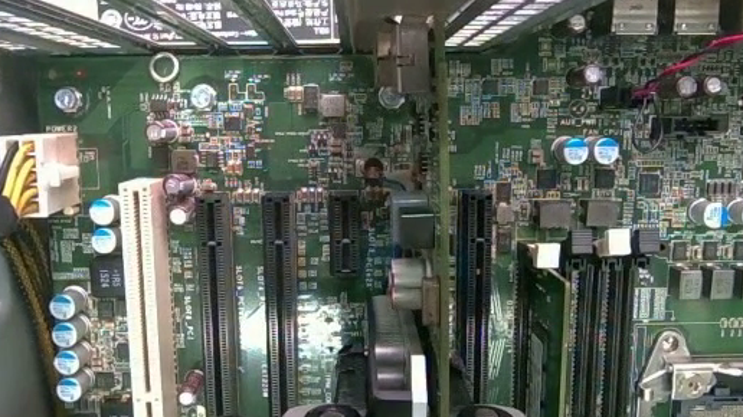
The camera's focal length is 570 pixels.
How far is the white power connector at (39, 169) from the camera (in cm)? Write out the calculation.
Physical size ≈ 2.3 cm
Endpoints: (36, 134), (43, 216)
Apparent size = √((43 - 36)² + (216 - 134)²) = 82 px
Depth = focal length × physical size / apparent size = 570 × 2.3 / 82 = 16.0 cm
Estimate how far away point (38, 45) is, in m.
0.146
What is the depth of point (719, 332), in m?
0.188
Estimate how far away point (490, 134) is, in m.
0.179
